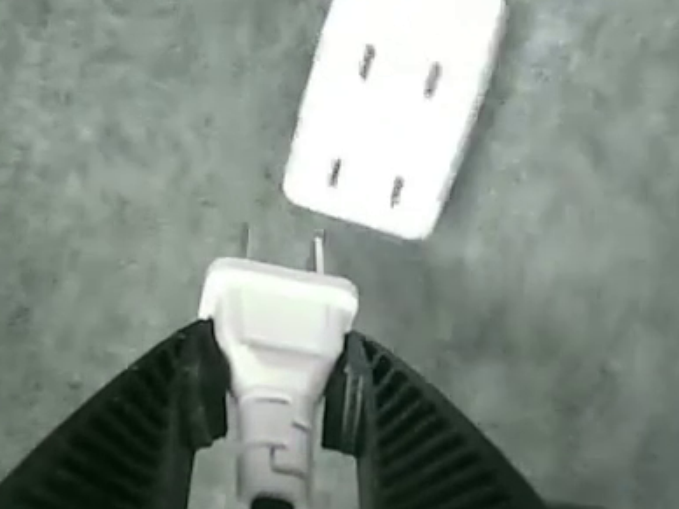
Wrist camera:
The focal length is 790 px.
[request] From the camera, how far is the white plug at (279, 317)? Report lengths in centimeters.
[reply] 12.7
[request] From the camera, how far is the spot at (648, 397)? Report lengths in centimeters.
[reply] 19.4
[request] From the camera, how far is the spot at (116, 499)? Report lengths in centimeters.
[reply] 9.3
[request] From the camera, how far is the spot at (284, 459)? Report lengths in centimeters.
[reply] 11.8
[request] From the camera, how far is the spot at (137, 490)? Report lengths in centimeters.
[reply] 9.6
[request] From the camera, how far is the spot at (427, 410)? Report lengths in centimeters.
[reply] 11.2
